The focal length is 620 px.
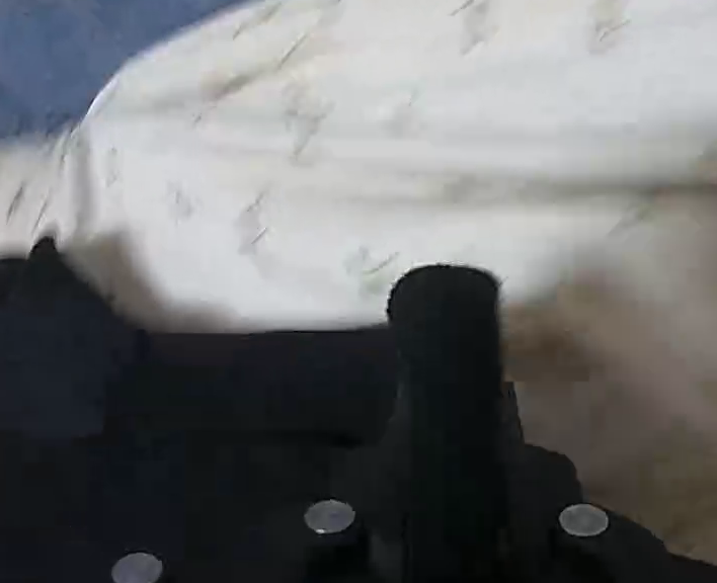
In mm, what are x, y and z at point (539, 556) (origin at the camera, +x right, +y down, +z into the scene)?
(25, 39, 81)

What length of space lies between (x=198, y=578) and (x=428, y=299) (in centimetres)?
6.6

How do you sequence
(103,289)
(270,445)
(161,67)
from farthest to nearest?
(161,67), (103,289), (270,445)

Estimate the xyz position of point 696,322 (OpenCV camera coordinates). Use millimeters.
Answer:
(87, 9, 145)

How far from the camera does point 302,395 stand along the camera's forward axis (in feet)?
0.54

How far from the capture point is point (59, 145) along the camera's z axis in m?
0.33

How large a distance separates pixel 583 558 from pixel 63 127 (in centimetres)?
36.6

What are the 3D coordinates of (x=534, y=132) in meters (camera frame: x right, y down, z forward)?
(0.054, -0.049, 0.183)

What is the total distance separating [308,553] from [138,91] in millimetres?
254

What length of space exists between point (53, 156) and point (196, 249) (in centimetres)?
16.8

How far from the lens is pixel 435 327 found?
0.11 m

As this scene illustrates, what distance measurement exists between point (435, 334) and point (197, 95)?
181mm

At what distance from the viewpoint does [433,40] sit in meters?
0.21

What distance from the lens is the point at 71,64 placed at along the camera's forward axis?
0.32m

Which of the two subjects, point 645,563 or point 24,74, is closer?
point 645,563

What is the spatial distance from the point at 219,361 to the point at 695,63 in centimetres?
17.2

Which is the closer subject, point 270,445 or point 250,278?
point 270,445

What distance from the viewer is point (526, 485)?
93 mm

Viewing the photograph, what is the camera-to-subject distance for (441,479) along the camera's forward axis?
9.3cm

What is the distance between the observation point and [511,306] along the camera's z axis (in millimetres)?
166

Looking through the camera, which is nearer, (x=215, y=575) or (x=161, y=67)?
(x=215, y=575)

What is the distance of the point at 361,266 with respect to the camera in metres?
0.19

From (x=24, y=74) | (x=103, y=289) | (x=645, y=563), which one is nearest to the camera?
(x=645, y=563)
